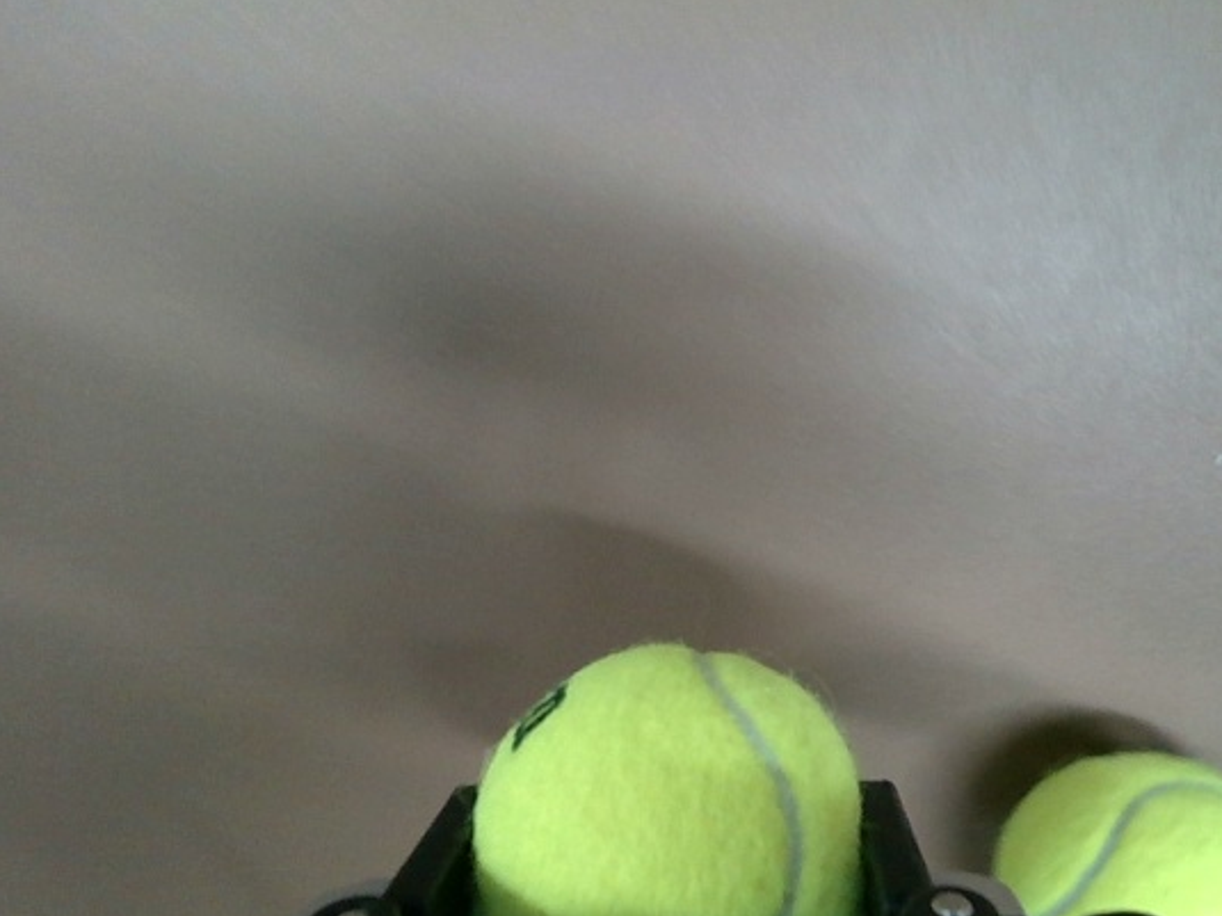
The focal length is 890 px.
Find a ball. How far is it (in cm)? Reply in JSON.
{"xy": [670, 805], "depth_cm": 11.3}
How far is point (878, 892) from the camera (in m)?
0.123
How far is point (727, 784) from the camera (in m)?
0.115
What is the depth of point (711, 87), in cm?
17.5
